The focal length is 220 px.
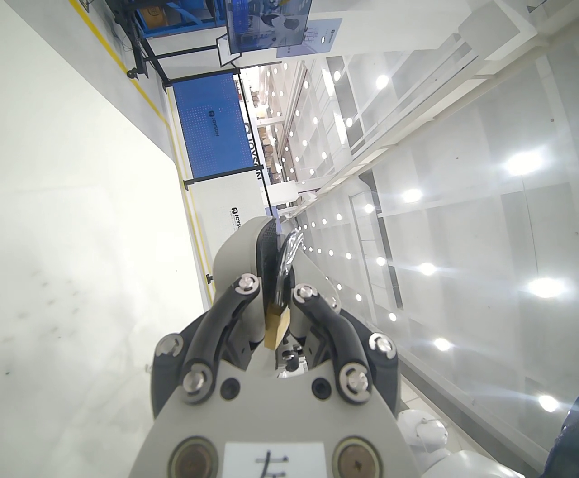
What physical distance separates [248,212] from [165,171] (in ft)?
8.591

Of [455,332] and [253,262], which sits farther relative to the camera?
[455,332]

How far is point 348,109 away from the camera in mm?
5093

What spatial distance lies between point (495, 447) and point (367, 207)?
5921 mm

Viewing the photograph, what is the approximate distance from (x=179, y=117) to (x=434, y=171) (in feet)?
15.608

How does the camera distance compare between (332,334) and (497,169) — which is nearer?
(332,334)

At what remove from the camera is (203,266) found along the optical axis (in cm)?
308.6

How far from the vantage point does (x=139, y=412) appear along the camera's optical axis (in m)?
0.278

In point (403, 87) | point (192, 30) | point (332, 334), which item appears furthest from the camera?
point (403, 87)

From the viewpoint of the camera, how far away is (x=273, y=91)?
5.551m

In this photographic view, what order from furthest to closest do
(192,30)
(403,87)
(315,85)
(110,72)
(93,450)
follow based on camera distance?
(315,85), (403,87), (192,30), (110,72), (93,450)

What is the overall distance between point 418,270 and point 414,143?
2823 millimetres

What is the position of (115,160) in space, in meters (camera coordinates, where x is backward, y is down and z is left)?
(-0.335, -0.127, 0.268)

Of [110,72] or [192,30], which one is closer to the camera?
[110,72]

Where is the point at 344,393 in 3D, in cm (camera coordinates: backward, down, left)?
(-5.7, 4.2, -1.7)

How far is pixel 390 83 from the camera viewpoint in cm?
430.0

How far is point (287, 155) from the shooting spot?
22.191 ft

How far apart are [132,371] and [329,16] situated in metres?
3.723

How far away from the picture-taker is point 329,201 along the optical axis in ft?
23.355

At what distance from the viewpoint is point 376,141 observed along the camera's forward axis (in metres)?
4.551

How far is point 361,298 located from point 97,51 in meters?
7.253

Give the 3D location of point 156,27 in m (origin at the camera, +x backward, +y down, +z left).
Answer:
(-2.121, -2.274, 1.341)

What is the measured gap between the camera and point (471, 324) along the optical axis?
4054mm
